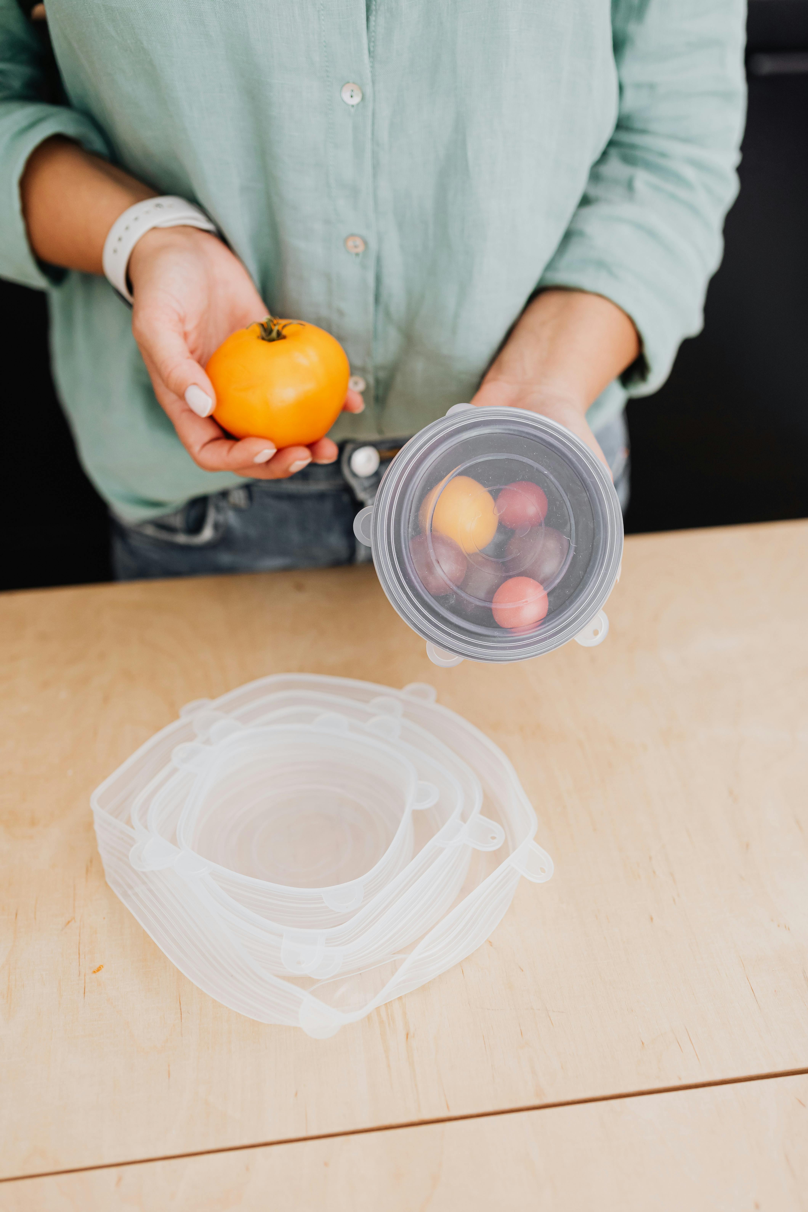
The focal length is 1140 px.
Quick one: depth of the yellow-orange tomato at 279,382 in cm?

60.3 centimeters

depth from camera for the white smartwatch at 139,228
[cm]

62.6 centimeters

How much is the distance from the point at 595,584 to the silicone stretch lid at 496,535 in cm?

5.4 centimeters

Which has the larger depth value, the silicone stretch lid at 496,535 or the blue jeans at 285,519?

The blue jeans

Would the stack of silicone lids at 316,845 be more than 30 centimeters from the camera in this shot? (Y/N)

Y

